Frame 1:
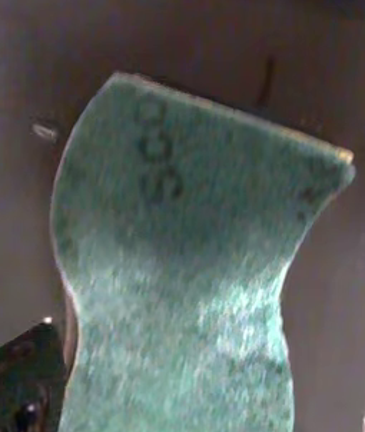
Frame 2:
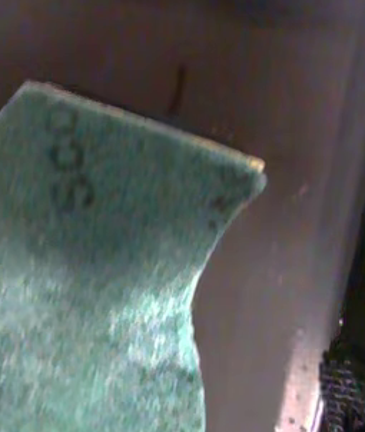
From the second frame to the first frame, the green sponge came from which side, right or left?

left

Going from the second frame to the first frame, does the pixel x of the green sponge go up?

yes

